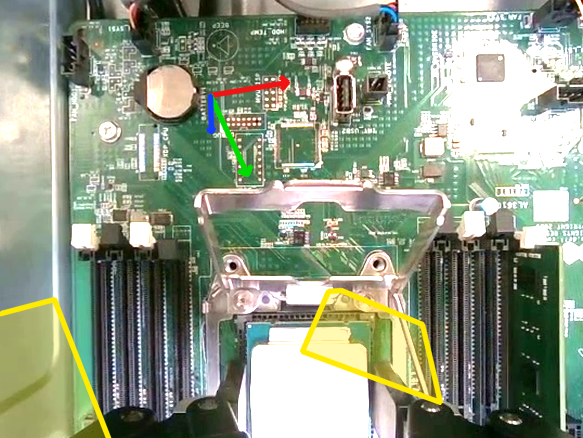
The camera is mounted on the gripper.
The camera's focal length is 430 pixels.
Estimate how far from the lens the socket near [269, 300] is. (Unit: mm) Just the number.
159

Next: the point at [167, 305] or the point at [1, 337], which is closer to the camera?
point at [1, 337]

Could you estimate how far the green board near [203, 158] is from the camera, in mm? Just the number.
166

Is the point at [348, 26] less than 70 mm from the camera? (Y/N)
N

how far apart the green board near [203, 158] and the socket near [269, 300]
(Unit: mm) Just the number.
60

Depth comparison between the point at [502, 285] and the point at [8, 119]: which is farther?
point at [502, 285]

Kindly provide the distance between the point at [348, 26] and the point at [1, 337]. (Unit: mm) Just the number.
162

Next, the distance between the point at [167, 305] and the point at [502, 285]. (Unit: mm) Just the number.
127

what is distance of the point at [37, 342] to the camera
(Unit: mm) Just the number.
144

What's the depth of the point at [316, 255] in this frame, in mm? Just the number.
166

